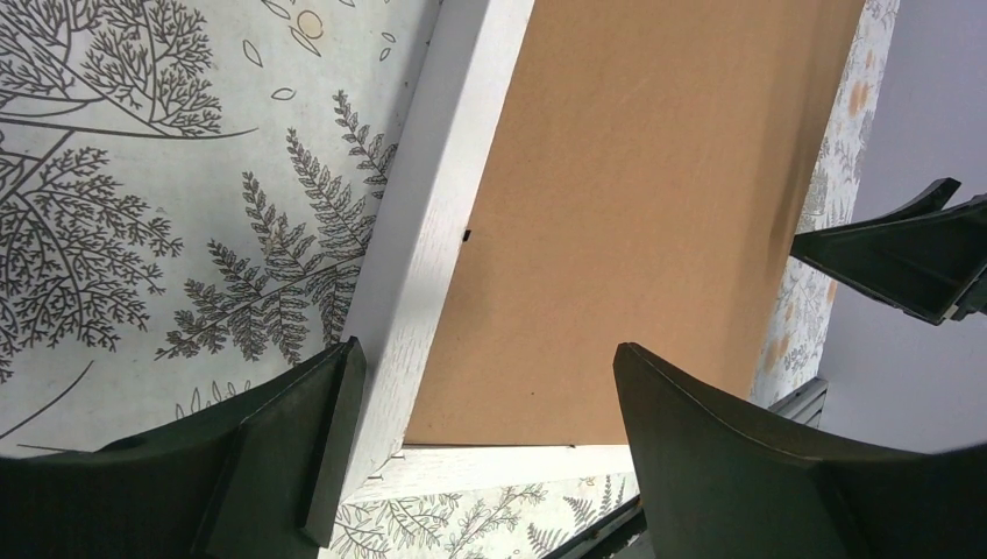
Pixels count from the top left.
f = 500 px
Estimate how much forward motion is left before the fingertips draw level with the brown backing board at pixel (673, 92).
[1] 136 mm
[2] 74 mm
1
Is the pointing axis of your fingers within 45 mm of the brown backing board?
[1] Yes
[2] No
2
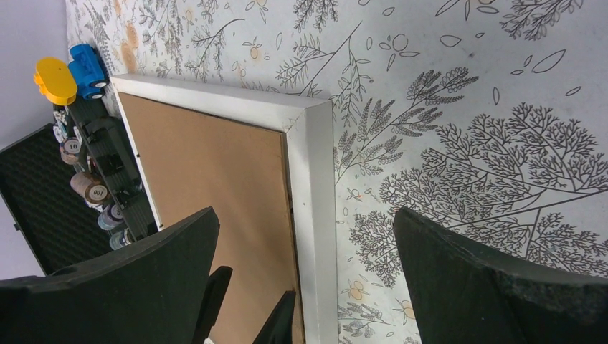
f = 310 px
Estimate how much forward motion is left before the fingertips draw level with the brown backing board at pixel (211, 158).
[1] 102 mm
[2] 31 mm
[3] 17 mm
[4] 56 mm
1
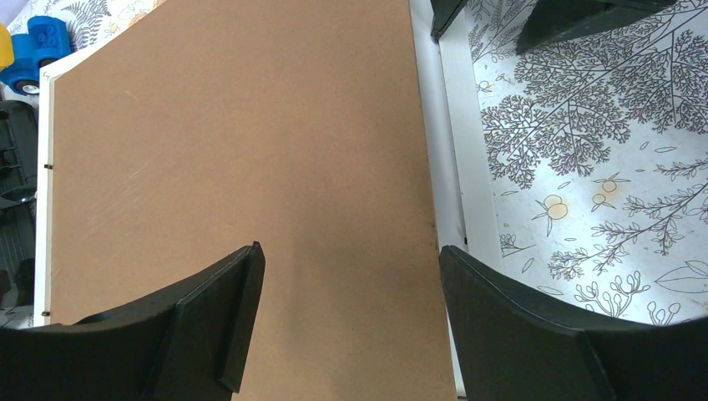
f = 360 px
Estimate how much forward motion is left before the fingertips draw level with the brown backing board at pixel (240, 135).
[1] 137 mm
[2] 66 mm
1
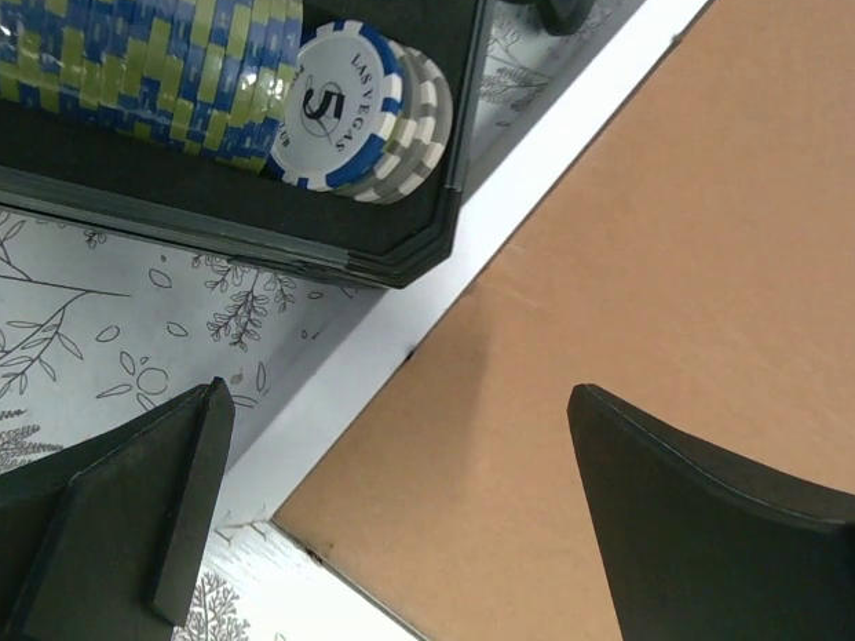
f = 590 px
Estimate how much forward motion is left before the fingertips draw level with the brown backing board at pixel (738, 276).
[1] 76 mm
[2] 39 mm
1
